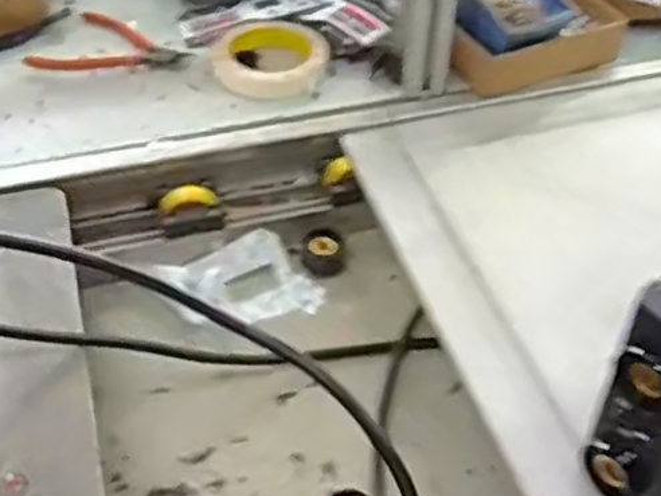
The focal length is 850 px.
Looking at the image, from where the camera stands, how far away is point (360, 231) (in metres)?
0.774

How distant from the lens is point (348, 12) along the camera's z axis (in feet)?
2.808

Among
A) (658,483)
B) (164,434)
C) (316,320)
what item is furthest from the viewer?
(316,320)

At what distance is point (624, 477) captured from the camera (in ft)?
1.598

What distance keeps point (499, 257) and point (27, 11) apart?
52.9 centimetres

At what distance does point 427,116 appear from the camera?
2.568ft

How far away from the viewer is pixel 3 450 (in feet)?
1.764

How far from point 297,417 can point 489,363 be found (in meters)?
0.149

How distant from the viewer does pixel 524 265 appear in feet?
2.167

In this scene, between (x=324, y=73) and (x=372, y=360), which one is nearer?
(x=372, y=360)

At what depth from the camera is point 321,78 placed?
80.3 cm

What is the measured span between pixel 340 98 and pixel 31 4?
32.8cm

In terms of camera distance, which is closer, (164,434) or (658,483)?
(658,483)

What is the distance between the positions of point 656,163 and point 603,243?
0.124 meters

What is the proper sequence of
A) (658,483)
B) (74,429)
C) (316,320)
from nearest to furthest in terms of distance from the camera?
(658,483), (74,429), (316,320)

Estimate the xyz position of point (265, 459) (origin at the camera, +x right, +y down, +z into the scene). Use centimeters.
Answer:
(-4.6, 15.1, 62.5)

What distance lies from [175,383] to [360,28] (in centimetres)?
39.6

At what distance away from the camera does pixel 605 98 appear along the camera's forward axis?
81.1cm

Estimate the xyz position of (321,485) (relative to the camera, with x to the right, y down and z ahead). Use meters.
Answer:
(-0.005, 0.165, 0.605)

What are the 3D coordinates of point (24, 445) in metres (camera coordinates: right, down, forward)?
(-0.185, 0.120, 0.539)

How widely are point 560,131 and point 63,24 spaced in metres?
0.505

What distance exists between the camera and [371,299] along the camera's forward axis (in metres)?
0.728

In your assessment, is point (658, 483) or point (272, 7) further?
point (272, 7)
